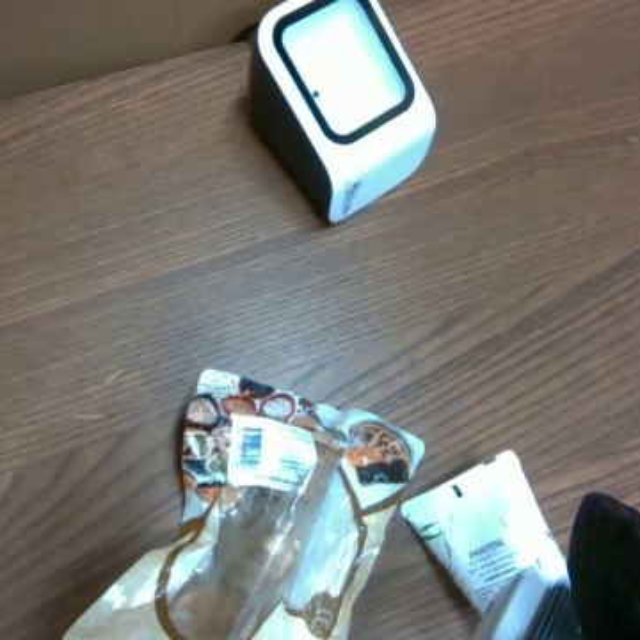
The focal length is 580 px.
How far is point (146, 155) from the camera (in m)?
0.409
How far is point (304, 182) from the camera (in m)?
0.394
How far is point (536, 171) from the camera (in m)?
0.436
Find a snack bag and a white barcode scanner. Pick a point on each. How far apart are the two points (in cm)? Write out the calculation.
Snack bag: pixel (299, 468), depth ~ 31.5 cm
White barcode scanner: pixel (344, 112), depth ~ 35.0 cm
Gap across the image ~ 20.9 cm
Depth gap = 35.0 - 31.5 = 3.5 cm
Distance = sqrt(gap across the image**2 + depth gap**2) = sqrt(20.9**2 + 3.5**2) = 21.2 cm
